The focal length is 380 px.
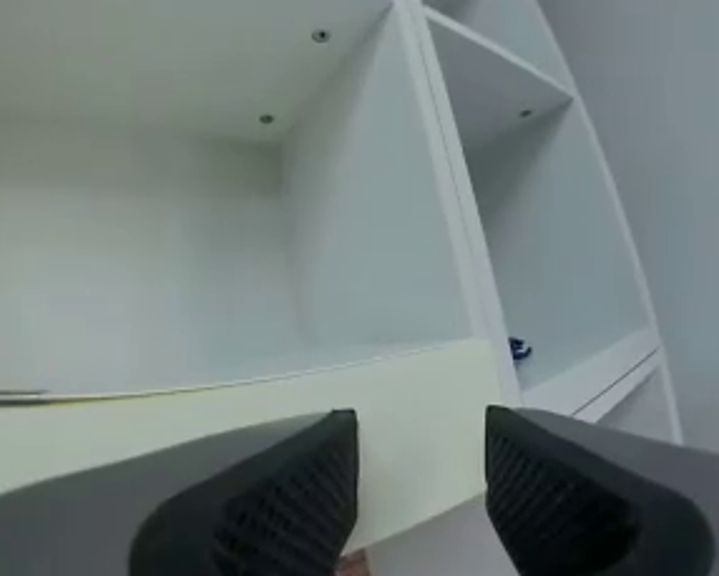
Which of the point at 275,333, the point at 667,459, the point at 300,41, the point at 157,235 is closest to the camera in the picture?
the point at 667,459

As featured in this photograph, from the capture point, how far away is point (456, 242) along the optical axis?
0.214 meters

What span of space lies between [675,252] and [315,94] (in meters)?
0.646

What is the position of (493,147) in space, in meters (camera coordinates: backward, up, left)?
(-0.495, 0.200, -0.192)

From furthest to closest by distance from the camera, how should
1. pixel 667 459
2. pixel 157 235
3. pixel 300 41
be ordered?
1. pixel 157 235
2. pixel 300 41
3. pixel 667 459

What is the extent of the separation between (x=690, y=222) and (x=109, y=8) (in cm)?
81.8

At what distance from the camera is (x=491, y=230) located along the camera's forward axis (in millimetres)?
524

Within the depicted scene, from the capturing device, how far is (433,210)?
224 mm

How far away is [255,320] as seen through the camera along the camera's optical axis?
0.386m

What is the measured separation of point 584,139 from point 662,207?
1.052 feet

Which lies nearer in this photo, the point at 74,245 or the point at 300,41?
the point at 300,41

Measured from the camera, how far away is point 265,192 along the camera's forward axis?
41.6 cm

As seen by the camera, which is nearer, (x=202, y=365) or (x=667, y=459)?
(x=667, y=459)

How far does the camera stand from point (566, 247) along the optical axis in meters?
0.426

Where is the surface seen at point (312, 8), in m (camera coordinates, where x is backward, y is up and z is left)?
(-0.238, 0.205, 0.041)

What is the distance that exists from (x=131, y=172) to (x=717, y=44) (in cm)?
93.6

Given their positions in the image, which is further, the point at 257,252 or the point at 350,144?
the point at 257,252

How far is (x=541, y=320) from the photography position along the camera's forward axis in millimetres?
467

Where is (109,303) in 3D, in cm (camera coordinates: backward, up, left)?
(-32.0, -2.0, 22.3)

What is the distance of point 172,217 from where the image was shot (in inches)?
14.22

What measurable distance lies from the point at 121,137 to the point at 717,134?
0.874 metres

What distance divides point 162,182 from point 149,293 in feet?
0.366

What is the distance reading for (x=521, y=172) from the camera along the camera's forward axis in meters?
0.467
